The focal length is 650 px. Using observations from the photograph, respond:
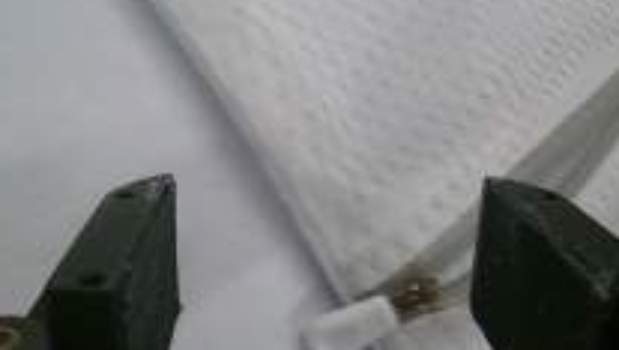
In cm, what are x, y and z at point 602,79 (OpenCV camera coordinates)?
(10.5, -3.4, 24.3)

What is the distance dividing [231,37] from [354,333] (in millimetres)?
77

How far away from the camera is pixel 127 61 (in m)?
0.144

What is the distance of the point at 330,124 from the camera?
0.168m

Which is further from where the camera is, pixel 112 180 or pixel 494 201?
pixel 112 180

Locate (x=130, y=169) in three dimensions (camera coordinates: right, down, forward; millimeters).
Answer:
(-38, -1, 135)

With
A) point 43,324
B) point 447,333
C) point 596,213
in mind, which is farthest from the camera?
point 596,213

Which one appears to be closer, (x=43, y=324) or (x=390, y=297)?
(x=43, y=324)

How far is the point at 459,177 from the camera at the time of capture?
186 millimetres

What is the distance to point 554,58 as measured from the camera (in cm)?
23.2

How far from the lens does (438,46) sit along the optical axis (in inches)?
7.92

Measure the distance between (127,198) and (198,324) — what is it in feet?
0.157

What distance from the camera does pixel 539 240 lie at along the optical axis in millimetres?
89

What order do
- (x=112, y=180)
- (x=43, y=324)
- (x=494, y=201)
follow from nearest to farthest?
1. (x=43, y=324)
2. (x=494, y=201)
3. (x=112, y=180)

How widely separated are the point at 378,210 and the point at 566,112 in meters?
0.094

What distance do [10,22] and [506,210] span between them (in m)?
0.105

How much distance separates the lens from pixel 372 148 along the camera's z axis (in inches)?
6.81

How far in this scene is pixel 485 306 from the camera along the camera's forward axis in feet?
0.345

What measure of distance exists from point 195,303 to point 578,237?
7.7 centimetres

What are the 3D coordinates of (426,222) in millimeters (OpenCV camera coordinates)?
(30, 13, 173)

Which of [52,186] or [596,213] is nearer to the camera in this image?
[52,186]

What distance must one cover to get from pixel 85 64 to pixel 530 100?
0.142 metres

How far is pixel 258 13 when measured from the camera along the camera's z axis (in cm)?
16.8
